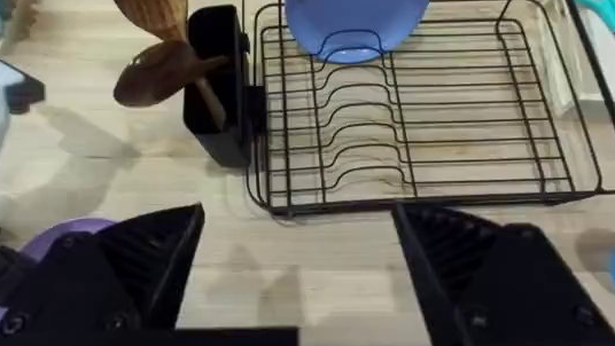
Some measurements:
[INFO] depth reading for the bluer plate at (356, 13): 21.0 inches
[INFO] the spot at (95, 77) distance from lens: 21.7 inches
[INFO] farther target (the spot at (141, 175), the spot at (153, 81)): the spot at (141, 175)
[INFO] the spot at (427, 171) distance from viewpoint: 20.5 inches
